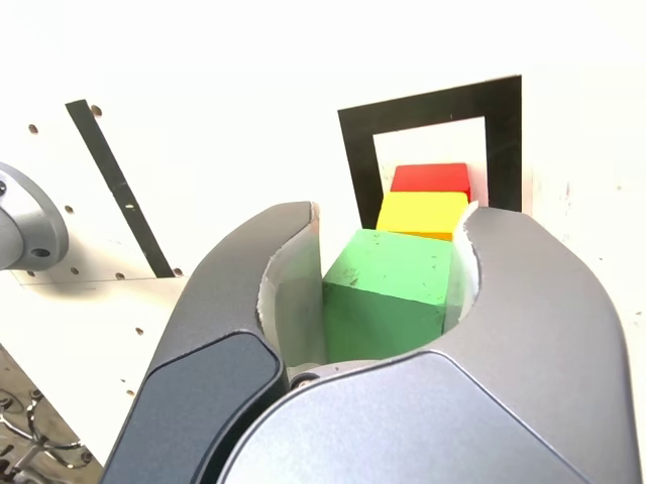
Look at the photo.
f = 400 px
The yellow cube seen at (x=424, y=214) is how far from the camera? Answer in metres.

About 0.182 metres.

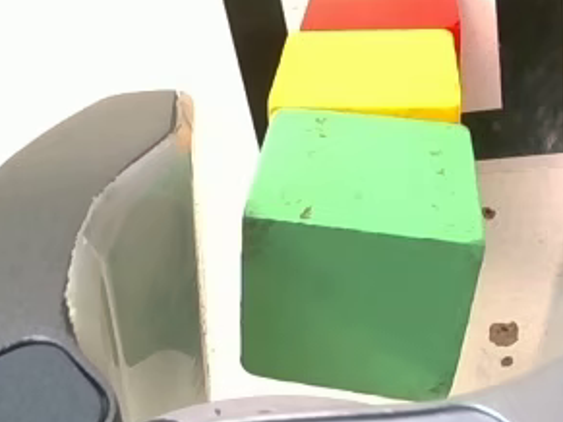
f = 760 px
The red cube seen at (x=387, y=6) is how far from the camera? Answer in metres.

About 0.205 metres.

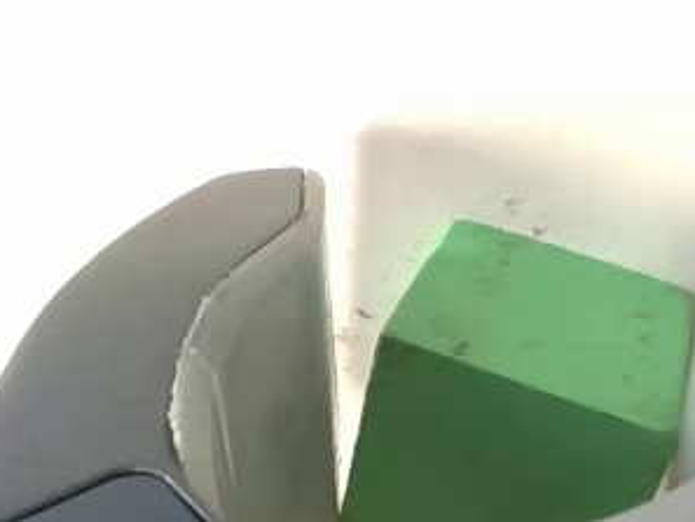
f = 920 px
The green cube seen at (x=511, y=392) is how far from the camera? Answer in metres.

About 0.117 metres.

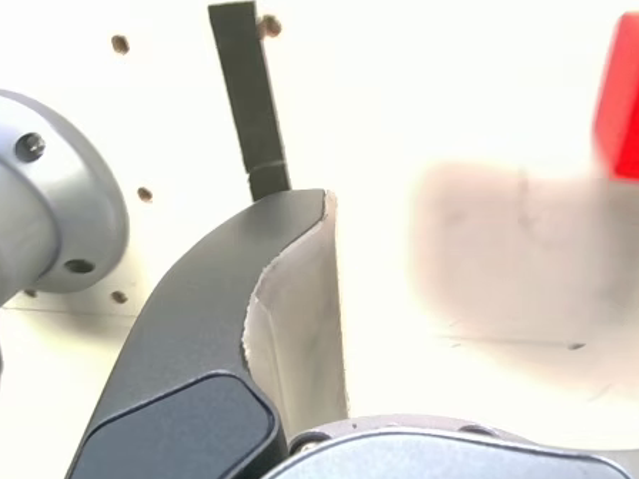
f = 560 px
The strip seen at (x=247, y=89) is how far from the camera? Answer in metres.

About 0.218 metres.

